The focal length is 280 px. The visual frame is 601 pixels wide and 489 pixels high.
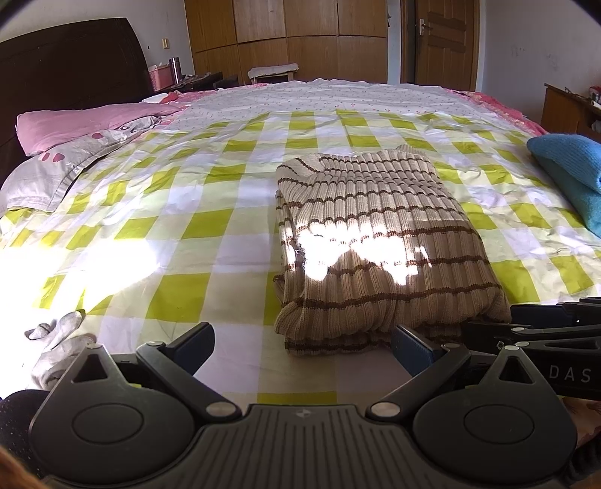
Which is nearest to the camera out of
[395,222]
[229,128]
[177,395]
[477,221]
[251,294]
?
[177,395]

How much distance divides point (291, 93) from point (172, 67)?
99.1 cm

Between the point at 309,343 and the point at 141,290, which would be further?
the point at 141,290

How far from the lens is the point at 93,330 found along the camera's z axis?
0.219 meters

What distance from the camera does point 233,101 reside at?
91.9 centimetres

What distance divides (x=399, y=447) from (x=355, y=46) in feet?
8.450

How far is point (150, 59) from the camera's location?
1332mm

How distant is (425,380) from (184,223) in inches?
13.01

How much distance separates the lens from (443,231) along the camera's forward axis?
7.96 inches

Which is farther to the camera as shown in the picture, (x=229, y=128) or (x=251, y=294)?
(x=229, y=128)

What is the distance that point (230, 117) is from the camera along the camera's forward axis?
0.730 meters

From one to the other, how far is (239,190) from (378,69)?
2341mm

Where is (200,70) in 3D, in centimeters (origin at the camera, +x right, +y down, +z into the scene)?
(-92.0, -171.7, 197.9)

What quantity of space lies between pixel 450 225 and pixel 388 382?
0.434 ft

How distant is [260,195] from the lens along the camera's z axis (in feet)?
1.177

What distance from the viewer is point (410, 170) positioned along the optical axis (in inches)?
12.22

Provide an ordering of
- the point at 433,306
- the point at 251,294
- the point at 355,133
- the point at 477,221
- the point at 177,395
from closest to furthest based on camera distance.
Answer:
1. the point at 177,395
2. the point at 433,306
3. the point at 251,294
4. the point at 477,221
5. the point at 355,133

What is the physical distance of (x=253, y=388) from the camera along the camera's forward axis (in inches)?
7.22

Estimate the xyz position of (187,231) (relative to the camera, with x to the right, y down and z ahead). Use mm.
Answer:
(-139, -36, 320)

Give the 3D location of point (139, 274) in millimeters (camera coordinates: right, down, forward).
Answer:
(-177, 14, 270)

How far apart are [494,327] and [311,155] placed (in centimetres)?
28.1

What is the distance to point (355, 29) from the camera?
1.692 m

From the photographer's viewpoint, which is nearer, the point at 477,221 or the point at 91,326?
the point at 91,326
